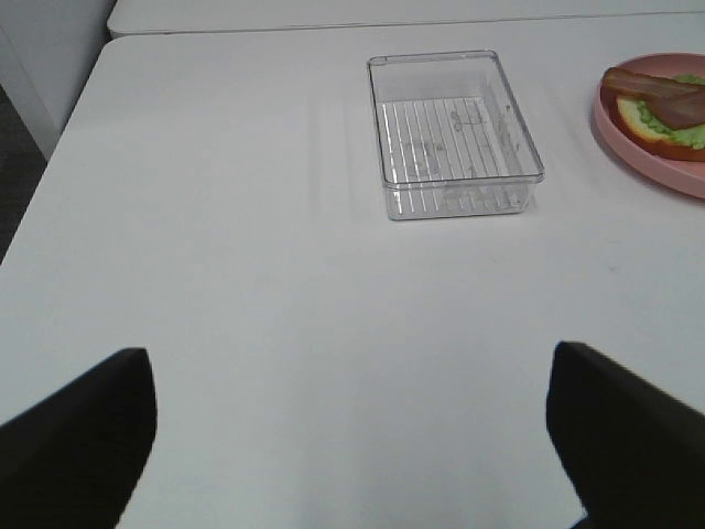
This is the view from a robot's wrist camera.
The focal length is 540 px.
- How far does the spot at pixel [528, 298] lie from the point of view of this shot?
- Seen from the camera, the spot at pixel [528, 298] lies at a depth of 0.42 metres.
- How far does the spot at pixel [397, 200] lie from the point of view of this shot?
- Seen from the camera, the spot at pixel [397, 200] lies at a depth of 0.47 metres.
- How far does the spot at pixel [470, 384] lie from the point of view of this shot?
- Seen from the camera, the spot at pixel [470, 384] lies at a depth of 0.38 metres.
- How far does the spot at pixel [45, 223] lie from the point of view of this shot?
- Seen from the camera, the spot at pixel [45, 223] lies at a depth of 0.48 metres.
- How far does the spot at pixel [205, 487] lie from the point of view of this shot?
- Seen from the camera, the spot at pixel [205, 487] lies at a depth of 0.34 metres.
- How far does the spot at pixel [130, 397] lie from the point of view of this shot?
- Seen from the camera, the spot at pixel [130, 397] lies at a depth of 0.11 metres.
